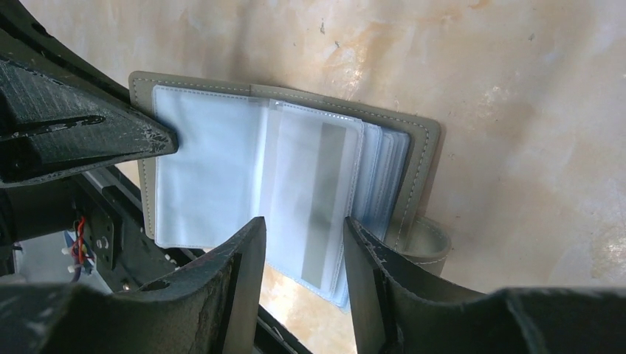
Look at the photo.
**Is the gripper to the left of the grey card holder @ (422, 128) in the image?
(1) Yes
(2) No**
1

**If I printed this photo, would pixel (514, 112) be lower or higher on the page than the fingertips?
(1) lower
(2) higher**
2

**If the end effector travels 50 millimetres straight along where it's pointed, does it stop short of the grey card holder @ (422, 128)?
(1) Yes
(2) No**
2

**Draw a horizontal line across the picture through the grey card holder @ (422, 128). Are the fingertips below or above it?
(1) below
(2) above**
1

